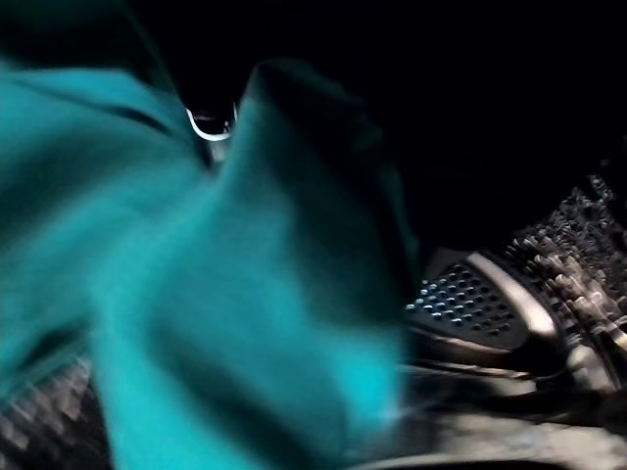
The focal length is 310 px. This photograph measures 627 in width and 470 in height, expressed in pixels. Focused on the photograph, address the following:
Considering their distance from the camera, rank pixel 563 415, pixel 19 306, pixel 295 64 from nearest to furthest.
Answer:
pixel 295 64, pixel 19 306, pixel 563 415

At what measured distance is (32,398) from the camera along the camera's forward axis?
134 mm

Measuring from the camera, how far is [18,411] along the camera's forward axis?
0.451 feet

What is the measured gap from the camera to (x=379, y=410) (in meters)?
0.087

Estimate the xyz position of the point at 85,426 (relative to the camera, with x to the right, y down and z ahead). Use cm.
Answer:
(-10.7, 7.9, 14.0)

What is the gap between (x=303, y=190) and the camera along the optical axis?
0.078 metres

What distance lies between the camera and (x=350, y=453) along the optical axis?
0.084 meters

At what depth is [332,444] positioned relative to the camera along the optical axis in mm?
83

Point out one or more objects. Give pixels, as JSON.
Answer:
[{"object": "perforated drum", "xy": [479, 305]}]

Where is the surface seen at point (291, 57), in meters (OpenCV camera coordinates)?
(-0.007, -0.045, 0.070)

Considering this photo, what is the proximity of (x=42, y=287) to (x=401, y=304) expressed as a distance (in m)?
0.117

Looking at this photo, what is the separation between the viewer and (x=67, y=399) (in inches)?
5.34

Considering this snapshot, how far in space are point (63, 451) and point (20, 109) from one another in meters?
0.148

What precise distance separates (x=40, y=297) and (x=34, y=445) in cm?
9.2

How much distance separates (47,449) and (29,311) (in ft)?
0.268

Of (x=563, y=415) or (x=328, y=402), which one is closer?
(x=328, y=402)

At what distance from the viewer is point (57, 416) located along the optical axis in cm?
13.7
